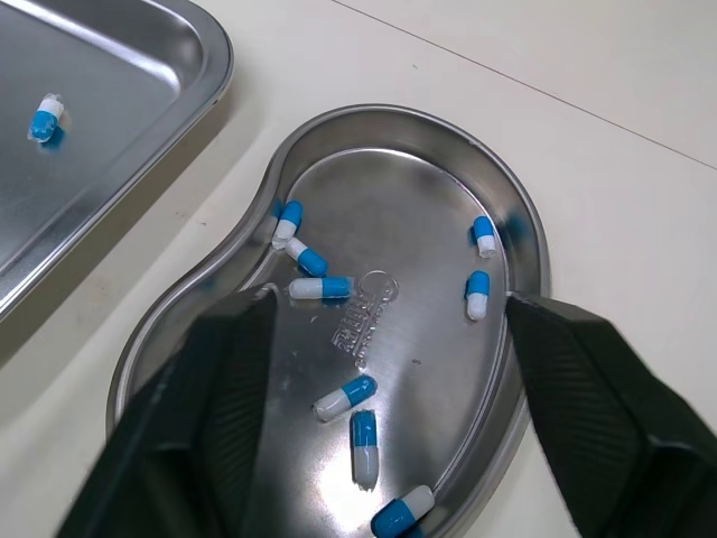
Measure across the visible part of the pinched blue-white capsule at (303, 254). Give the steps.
Real size ~ 1.9 cm
Edges: (289, 240), (324, 273)
Apparent size = sqrt((324 - 289)**2 + (273 - 240)**2) = 48 px
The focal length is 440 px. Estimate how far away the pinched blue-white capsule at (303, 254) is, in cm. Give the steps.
Depth = focal length * real size / apparent size = 440 * 1.9 / 48 = 17.4 cm
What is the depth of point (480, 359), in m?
0.168
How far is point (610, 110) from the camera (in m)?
0.259
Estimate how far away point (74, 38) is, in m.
0.218
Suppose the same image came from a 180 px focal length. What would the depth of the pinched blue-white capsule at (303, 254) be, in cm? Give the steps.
Depth = focal length * real size / apparent size = 180 * 1.9 / 48 = 7.1 cm
